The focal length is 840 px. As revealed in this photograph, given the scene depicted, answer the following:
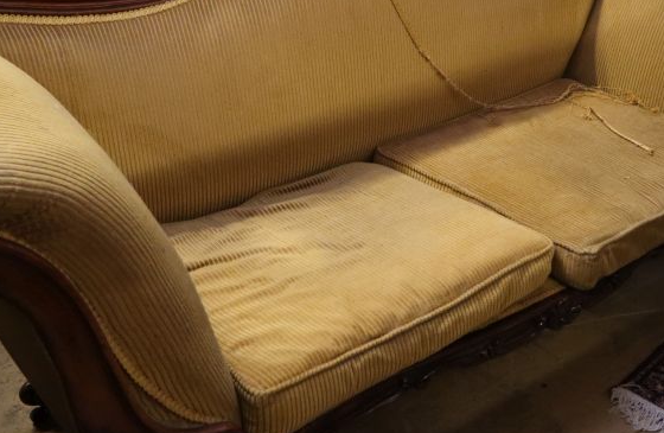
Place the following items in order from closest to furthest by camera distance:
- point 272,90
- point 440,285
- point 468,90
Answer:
point 440,285
point 272,90
point 468,90

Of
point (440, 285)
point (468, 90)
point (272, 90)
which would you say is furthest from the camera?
point (468, 90)

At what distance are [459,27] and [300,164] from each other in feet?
1.62

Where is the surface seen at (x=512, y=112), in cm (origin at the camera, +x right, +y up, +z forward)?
(42, 24, 197)

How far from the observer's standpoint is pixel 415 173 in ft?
5.64

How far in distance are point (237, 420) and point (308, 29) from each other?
787mm

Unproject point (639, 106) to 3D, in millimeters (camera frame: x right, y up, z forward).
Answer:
(737, 264, 2039)

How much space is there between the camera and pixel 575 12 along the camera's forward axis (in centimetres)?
210

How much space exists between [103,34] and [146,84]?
10cm

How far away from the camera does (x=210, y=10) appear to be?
149 cm

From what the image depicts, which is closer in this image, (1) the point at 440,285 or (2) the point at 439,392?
(1) the point at 440,285

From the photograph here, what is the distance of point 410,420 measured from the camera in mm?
1640

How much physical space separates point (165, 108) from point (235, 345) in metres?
0.47

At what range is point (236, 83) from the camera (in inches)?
60.1

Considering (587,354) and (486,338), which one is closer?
(486,338)

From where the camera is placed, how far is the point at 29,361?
118 cm

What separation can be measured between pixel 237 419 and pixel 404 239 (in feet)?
1.49

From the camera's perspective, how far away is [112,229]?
88 centimetres

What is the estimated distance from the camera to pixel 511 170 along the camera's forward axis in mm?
1703

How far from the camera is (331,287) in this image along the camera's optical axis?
1.30 m

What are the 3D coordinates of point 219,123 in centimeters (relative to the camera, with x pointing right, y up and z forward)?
(-20, 17, 151)

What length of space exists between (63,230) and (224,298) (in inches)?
18.9
